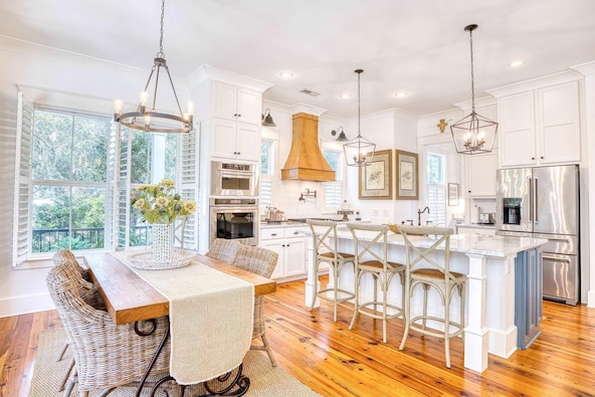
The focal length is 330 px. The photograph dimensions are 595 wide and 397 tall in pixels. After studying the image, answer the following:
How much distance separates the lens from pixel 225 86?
4.25 metres

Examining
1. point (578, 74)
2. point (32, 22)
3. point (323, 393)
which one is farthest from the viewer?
point (578, 74)

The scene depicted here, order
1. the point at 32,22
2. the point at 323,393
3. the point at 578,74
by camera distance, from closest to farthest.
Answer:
the point at 323,393 → the point at 32,22 → the point at 578,74

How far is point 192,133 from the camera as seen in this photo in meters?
4.31

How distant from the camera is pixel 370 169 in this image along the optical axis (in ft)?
20.6

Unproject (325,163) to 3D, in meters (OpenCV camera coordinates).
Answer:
(0.49, -0.63, 5.85)

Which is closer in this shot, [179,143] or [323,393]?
[323,393]

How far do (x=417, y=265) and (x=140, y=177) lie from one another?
3.53 metres

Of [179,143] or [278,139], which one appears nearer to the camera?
[179,143]

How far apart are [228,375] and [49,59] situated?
12.7 ft

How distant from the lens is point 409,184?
20.2 feet

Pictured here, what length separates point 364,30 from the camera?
10.2ft

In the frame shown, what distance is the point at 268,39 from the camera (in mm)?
3322

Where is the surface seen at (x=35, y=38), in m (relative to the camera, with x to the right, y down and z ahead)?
(-2.70, -1.65, 3.34)

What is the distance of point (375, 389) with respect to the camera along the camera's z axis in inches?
86.1

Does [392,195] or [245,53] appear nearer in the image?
[245,53]

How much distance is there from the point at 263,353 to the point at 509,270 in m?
2.08

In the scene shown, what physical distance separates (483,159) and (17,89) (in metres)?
6.22

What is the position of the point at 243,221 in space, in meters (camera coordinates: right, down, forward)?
(-0.73, 0.31, 4.45)

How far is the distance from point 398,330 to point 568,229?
266 cm

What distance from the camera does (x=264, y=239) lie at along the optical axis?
4686mm

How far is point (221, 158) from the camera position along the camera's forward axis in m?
4.26

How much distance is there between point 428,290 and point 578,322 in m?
1.74
